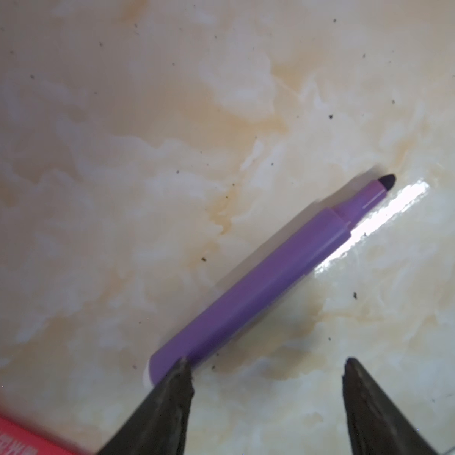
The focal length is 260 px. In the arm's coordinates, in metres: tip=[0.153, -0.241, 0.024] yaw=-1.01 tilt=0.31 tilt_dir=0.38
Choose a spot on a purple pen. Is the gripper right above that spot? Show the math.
Purple pen: pixel (324, 232)
Spot straight below the gripper: (260, 342)
Gap right in the picture ~ 0.025 m
Gap up in the picture ~ 0.047 m
Picture right, in the arm's axes = (cos(yaw), sin(yaw)) = (cos(-1.01), sin(-1.01)) = (0.532, -0.847)
Picture up, in the arm's axes = (-sin(yaw), cos(yaw)) = (0.847, 0.532)
Move = gap right * picture right + gap up * picture up = 0.025 * (0.532, -0.847) + 0.047 * (0.847, 0.532) = (0.053, 0.004) m
Target = tip + move = (0.153, -0.241) + (0.053, 0.004) = (0.206, -0.237) m
Distance to move = sqrt(0.053**2 + 0.004**2) = 0.053 m
Lined up (within 0.02 m)? 0.053 >= 0.02, so no
